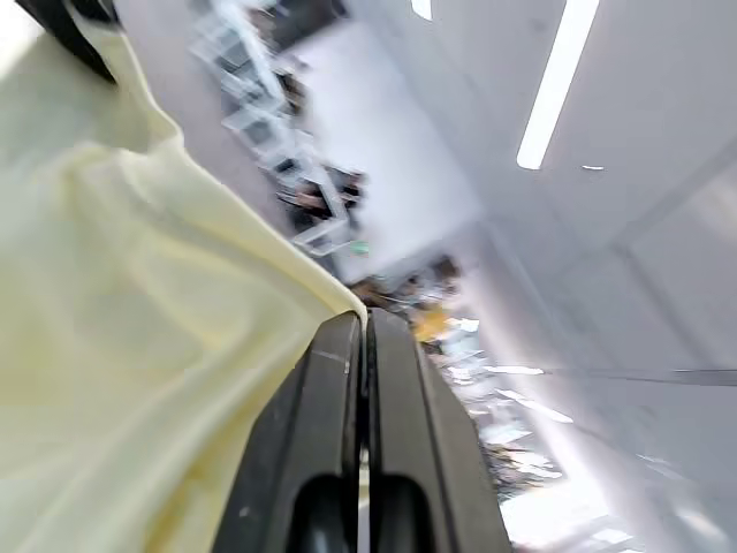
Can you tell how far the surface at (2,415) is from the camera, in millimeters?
It's about 149 mm away.
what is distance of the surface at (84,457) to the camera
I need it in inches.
Approximately 5.4 in.
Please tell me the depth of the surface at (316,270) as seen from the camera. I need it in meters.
About 0.107 m from the camera.
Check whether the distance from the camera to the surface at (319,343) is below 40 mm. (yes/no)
No
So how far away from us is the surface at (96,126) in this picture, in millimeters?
Approximately 165 mm.
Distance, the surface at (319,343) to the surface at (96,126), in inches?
It's about 6.8 in.
